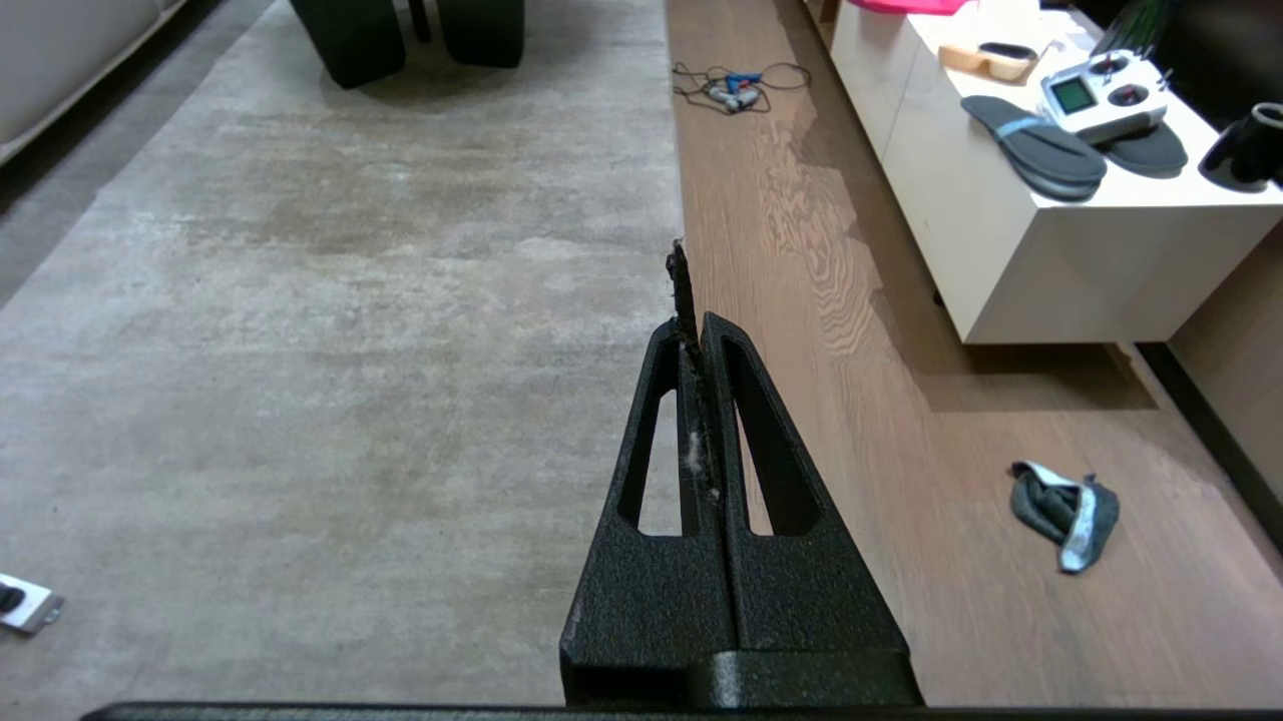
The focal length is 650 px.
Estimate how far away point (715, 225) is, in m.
1.526
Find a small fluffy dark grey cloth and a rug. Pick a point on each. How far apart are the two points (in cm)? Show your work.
Small fluffy dark grey cloth: pixel (1062, 507), depth: about 101.4 cm
Rug: pixel (336, 313), depth: about 132.0 cm
Gap in the image plane: about 132.2 cm
Depth gap = 132.0 - 101.4 = 30.6 cm
Distance = sqrt(gap in the image plane^2 + depth gap^2) = sqrt(132.2^2 + 30.6^2) = 135.7 cm
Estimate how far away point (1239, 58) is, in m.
1.073
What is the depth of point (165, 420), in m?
1.149
